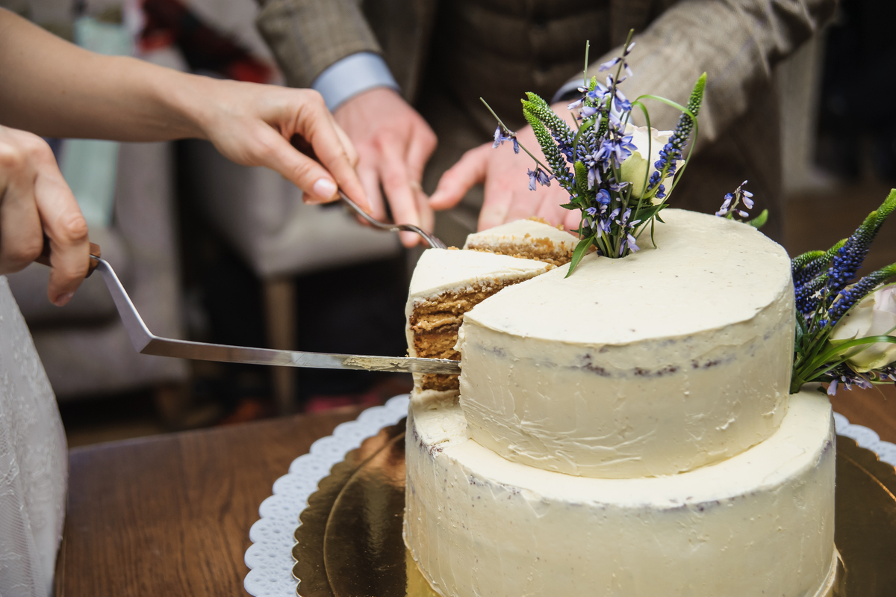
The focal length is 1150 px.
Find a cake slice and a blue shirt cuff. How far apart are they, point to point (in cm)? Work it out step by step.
Cake slice: at (453, 299), depth ≈ 69.5 cm
Blue shirt cuff: at (353, 78), depth ≈ 96.9 cm
Difference across the image ≈ 20.4 cm
Depth difference = 96.9 - 69.5 = 27.4 cm
Straight-line distance = √(difference across the image² + depth difference²) = √(20.4² + 27.4²) = 34.2 cm
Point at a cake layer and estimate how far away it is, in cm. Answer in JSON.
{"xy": [623, 517], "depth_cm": 60.1}
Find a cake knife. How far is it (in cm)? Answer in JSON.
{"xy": [243, 353], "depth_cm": 63.3}
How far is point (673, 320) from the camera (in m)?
0.597
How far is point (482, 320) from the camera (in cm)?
62.4
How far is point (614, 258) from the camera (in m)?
0.671
